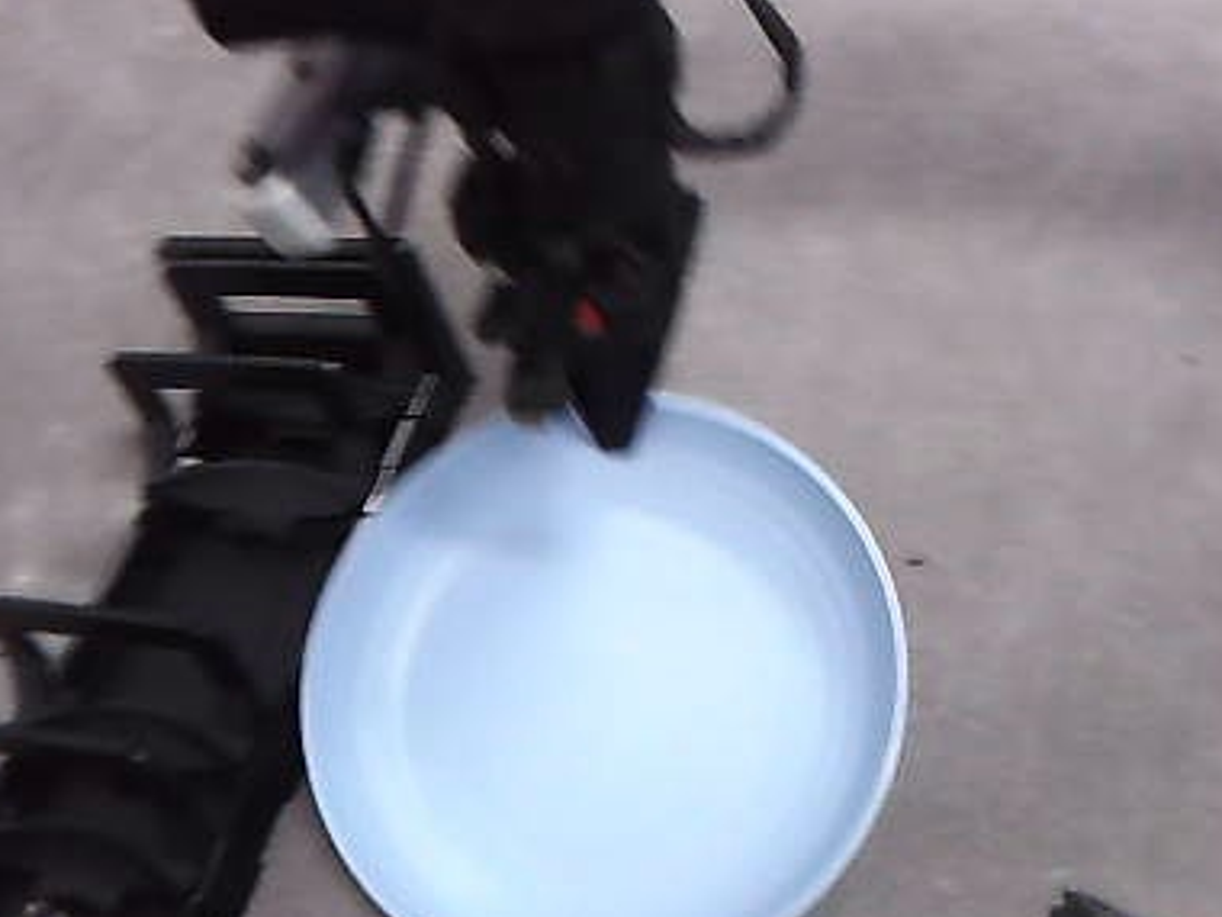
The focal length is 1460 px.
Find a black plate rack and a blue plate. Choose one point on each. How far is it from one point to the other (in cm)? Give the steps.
Black plate rack: pixel (110, 805), depth ≈ 52.3 cm
Blue plate: pixel (606, 683), depth ≈ 51.9 cm
Gap in the image plane ≈ 18.2 cm
Depth gap = 52.3 - 51.9 = 0.4 cm
Total distance = √(gap in the image plane² + depth gap²) = √(18.2² + 0.4²) = 18.2 cm
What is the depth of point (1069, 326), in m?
0.547
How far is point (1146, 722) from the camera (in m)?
0.458
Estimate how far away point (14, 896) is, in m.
0.523
